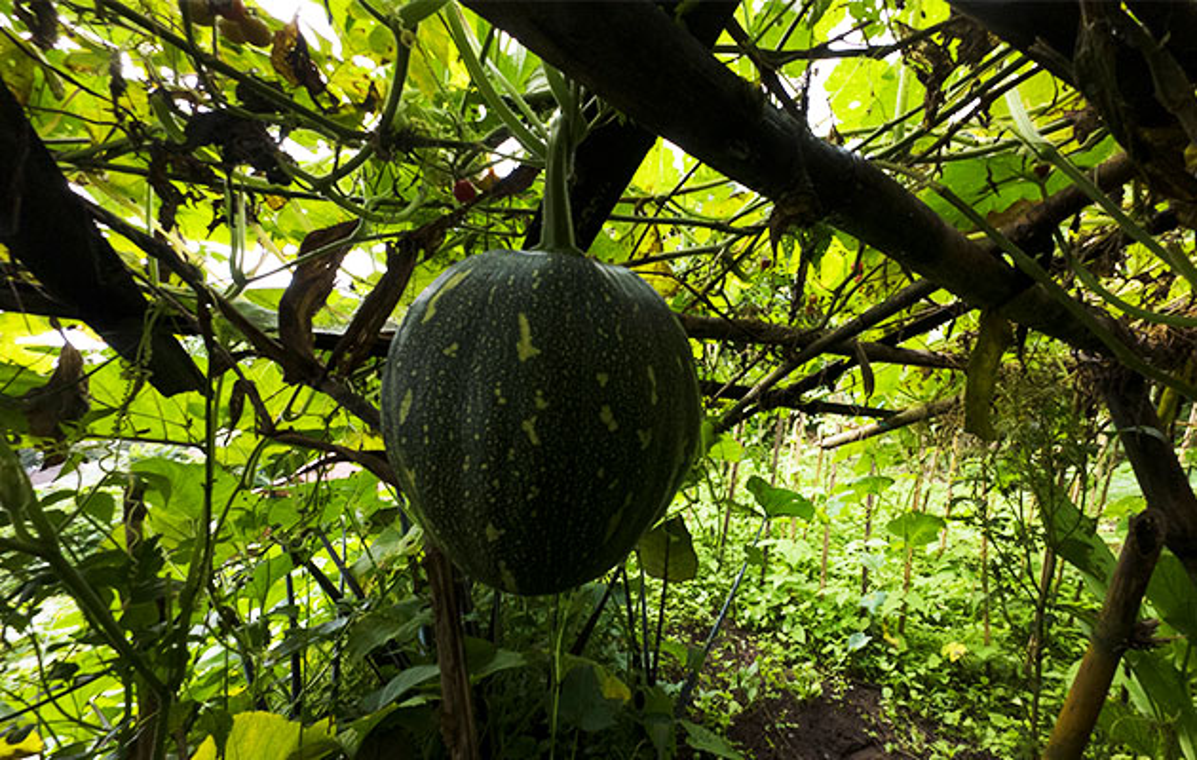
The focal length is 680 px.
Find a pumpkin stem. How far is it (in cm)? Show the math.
Location: (559, 189)
Endpoints: (555, 251), (563, 109)
Span in the image = sqrt((563 - 555)**2 + (251 - 109)**2) = 142 px
Physical span ~ 10.8 cm
Distance = focal length * physical span / span in the image = 680 * 10.8 / 142 = 51.7 cm
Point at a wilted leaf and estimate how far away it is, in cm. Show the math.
Location: (312, 285)
Endpoints: (287, 348), (335, 225)
Span in the image = sqrt((335 - 287)**2 + (348 - 225)**2) = 132 px
Physical span ~ 11.4 cm
Distance = focal length * physical span / span in the image = 680 * 11.4 / 132 = 58.7 cm
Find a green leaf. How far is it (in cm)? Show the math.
Location: (985, 375)
Endpoints: (975, 434), (994, 314)
Span in the image = sqrt((994 - 975)**2 + (434 - 314)**2) = 121 px
Physical span ~ 12.8 cm
Distance = focal length * physical span / span in the image = 680 * 12.8 / 121 = 71.9 cm
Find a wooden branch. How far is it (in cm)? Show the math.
Location: (808, 337)
Endpoints: (679, 318), (960, 363)
Span in the image = sqrt((960 - 679)**2 + (363 - 318)**2) = 285 px
Physical span ~ 41.7 cm
Distance = focal length * physical span / span in the image = 680 * 41.7 / 285 = 99.5 cm
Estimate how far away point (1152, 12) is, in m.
0.362
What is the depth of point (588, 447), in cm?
46.5
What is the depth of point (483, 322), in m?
0.494
